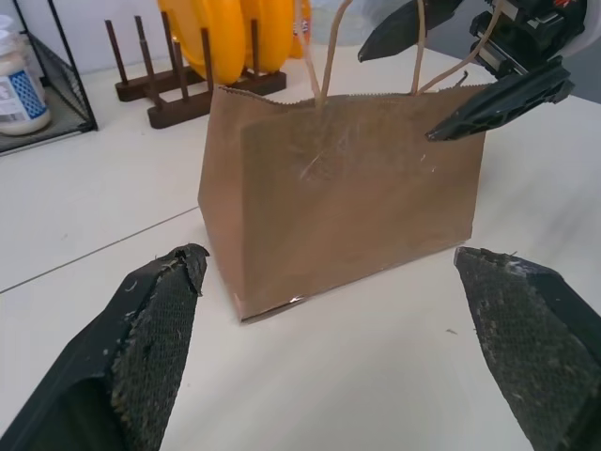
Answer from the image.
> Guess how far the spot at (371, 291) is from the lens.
About 28.4 cm
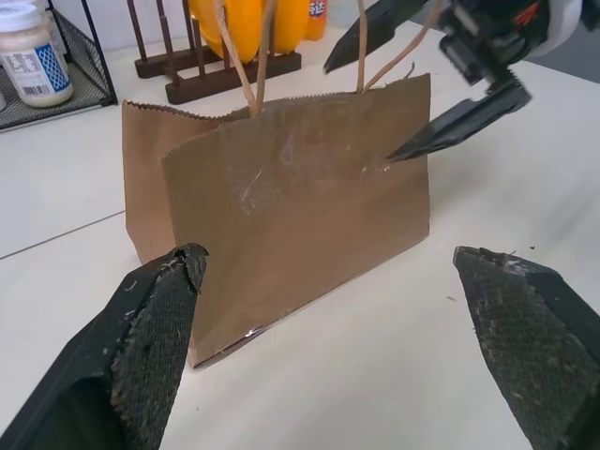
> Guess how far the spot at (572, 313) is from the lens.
About 6.5 cm
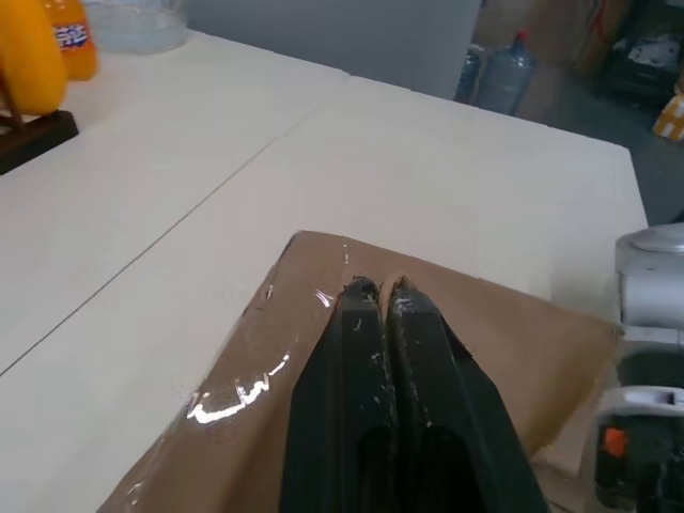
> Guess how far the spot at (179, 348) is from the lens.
About 26.1 cm
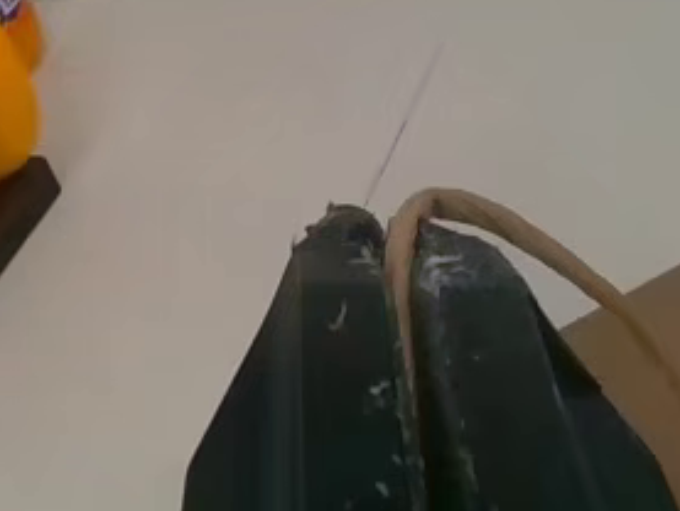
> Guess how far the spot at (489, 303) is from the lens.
About 7.6 cm
